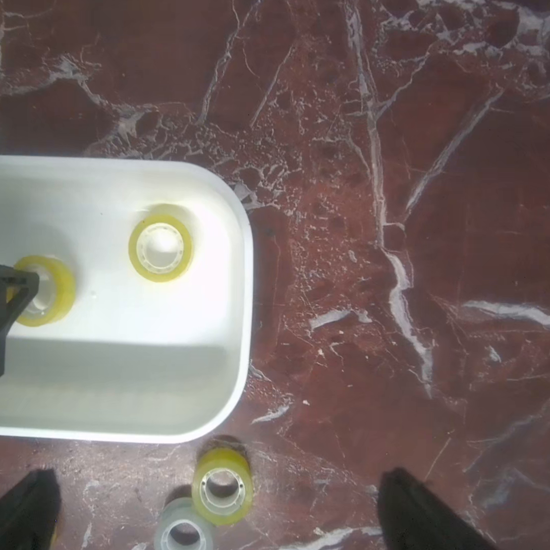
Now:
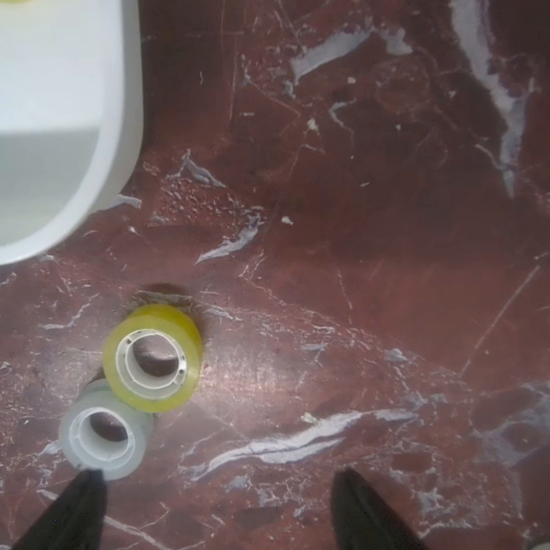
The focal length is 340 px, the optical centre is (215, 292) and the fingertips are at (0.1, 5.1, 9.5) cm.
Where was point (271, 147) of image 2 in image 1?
[298, 361]
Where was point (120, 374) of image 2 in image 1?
[201, 497]
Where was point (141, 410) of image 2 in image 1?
[211, 523]
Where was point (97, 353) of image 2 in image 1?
[181, 479]
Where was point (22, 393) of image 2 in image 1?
[124, 505]
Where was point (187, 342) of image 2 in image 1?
[246, 477]
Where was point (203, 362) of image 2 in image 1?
[252, 489]
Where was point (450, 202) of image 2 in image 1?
[397, 398]
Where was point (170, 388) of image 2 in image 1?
[232, 508]
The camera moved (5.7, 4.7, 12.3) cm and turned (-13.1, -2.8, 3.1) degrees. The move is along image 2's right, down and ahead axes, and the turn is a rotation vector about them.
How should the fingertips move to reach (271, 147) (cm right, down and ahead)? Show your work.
In image 1: (298, 361)
Lens distortion: small, but non-square pixels can throw off triangulation
Estimated depth ≈ 15.5 cm
Right of the camera ≈ 2.5 cm
Down from the camera ≈ -6.2 cm
Offset = (right, down, depth) - fingertips = (2.5, -6.2, 15.5) - (0.1, 5.1, 9.5) = (2.4, -11.3, 6.0) cm
Is that point where the fingertips would close? no
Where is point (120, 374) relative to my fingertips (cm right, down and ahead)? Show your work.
In image 1: (201, 497)
Lens distortion: small
With the camera's turn undone = (201, 497) rotated by (13.1, 2.8, -3.1) degrees = (226, 402)
Parallax in x = 226 - 120 = 106 px
Pixels from centre = 226 - 215 = 11 px
Depth = (focal length * move right - pixels from centre * move ahead) / parallax = (340 * 5.7 - 11 * 12.3) / 106 = (1938 - 135.3) / 106 = 1802.7 / 106 = 17.0 cm
Right of the camera ≈ -4.7 cm
Down from the camera ≈ 3.8 cm
Offset = (right, down, depth) - fingertips = (-4.7, 3.8, 17.0) - (0.1, 5.1, 9.5) = (-4.8, -1.3, 7.5) cm
Is that point where the fingertips would close? no
